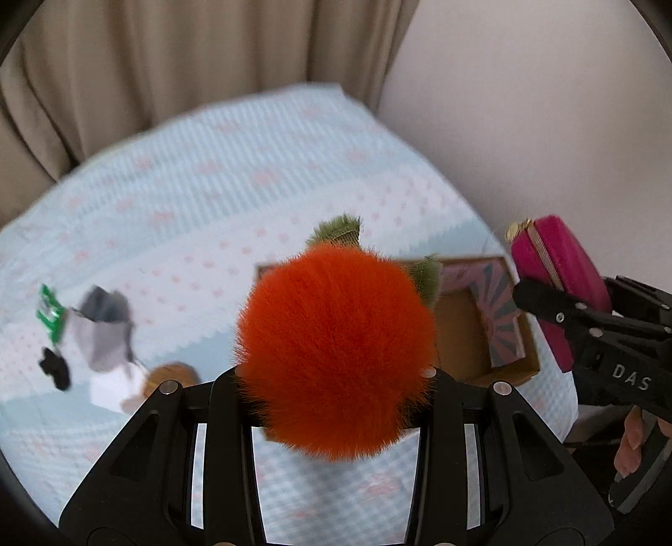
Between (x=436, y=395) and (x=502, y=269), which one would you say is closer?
(x=436, y=395)

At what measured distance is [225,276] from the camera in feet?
1.169

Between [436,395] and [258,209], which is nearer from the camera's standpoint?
[436,395]

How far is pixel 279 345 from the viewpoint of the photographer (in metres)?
0.063

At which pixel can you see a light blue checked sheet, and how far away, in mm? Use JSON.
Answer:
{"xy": [219, 193], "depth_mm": 437}

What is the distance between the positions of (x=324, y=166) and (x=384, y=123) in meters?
0.448

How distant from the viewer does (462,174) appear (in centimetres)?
59.9

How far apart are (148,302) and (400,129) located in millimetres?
813

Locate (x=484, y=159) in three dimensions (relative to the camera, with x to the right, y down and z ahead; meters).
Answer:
(0.363, -0.245, 0.521)

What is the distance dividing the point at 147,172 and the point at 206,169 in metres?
0.156

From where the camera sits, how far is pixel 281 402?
60 mm

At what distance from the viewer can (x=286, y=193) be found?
454 millimetres

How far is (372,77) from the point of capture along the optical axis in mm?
692

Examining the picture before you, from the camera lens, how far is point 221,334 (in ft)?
1.024

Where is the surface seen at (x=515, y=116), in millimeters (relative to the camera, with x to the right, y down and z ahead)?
(385, -305, 388)

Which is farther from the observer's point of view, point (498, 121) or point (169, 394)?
point (498, 121)

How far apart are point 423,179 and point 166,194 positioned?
0.540m

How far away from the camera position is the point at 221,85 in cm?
56.8
